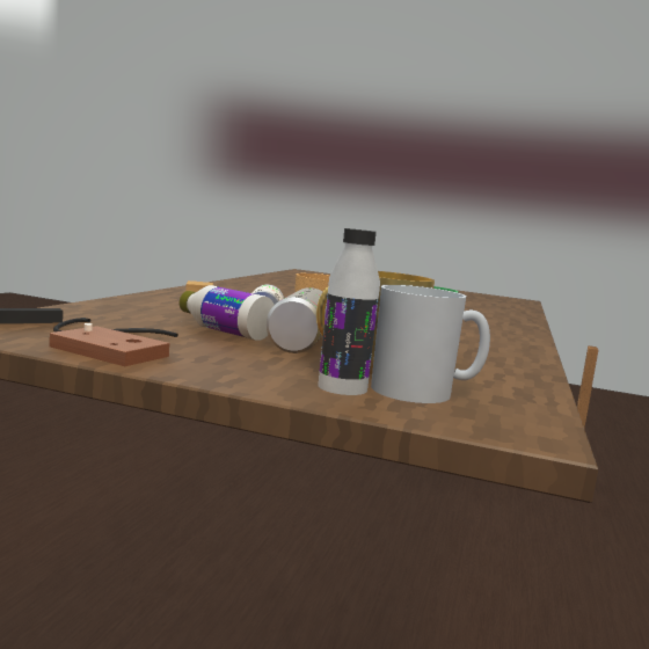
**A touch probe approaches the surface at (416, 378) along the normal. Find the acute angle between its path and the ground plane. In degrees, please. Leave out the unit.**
1

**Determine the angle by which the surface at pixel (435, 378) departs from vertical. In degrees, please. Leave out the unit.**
1

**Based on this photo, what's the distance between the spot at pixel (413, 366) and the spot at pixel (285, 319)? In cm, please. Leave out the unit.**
20

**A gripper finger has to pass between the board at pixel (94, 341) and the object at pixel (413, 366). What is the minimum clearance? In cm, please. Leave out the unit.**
21

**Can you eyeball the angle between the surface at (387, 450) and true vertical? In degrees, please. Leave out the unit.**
0

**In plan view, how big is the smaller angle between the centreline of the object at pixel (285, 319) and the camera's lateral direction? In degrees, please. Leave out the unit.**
81

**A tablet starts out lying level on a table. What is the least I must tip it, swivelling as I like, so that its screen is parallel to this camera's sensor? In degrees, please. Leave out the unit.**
80

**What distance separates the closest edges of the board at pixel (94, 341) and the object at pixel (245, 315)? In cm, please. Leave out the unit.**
13

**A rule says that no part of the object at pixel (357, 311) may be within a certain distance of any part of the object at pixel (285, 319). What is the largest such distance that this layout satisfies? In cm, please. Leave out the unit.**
10

